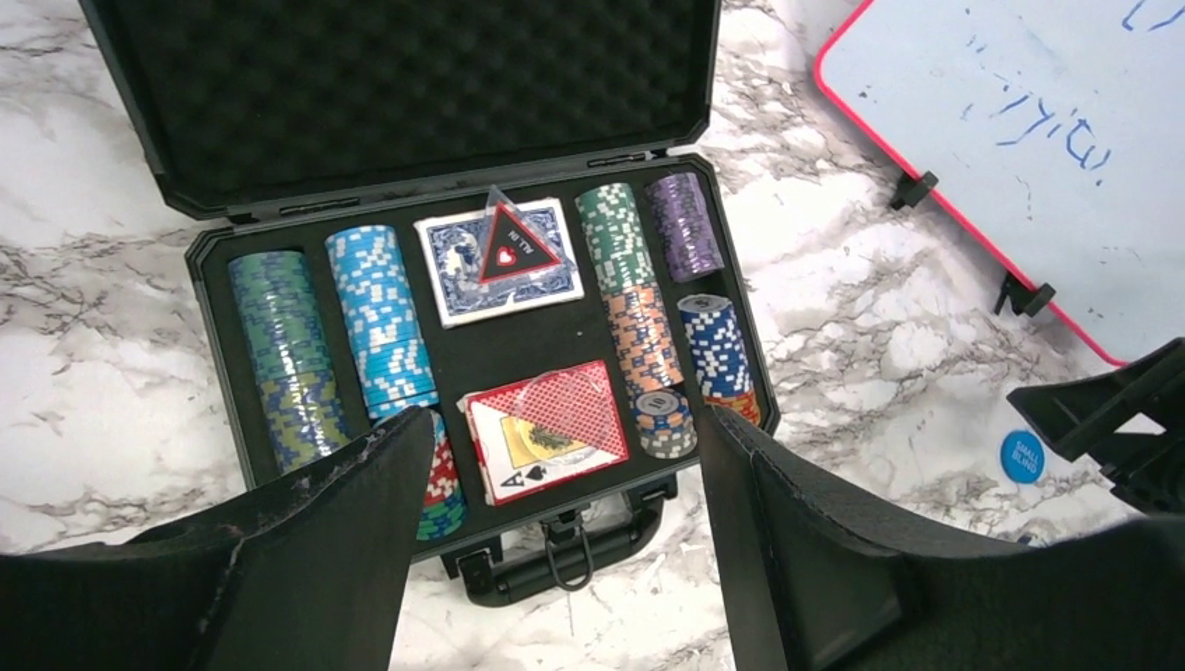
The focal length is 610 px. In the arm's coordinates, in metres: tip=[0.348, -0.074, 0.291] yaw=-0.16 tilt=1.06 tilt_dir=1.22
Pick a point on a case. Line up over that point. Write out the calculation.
Case: pixel (334, 115)
Where the gripper would land: (462, 429)
Gap right in the image ≈ -0.078 m
Gap up in the image ≈ 0.176 m
Image right, in the arm's axes = (cos(yaw), sin(yaw)) = (cos(-0.16), sin(-0.16)) = (0.987, -0.159)
Image up, in the arm's axes = (-sin(yaw), cos(yaw)) = (0.159, 0.987)
Move = gap right · image right + gap up · image up = -0.078 · (0.987, -0.159) + 0.176 · (0.159, 0.987) = (-0.049, 0.186) m
Goal = tip + move = (0.348, -0.074) + (-0.049, 0.186) = (0.299, 0.112) m
Length of the move = √((-0.049)² + 0.186²) = 0.192 m
Lined up before moving (within 0.02 m)? 0.192 ≥ 0.02, so no
